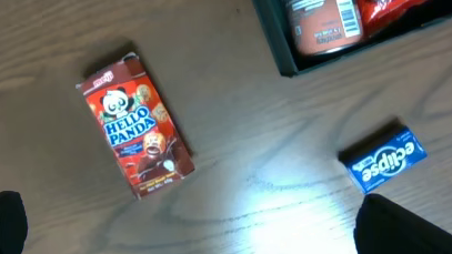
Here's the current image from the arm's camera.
Prompt: is the Hello Panda box at <121, 94> left or right of the blue Eclipse gum pack in this picture?
Response: left

Prompt: Ignoring left and right, is the Hello Panda box at <121, 94> up or down from the blue Eclipse gum pack in the picture?
Response: up

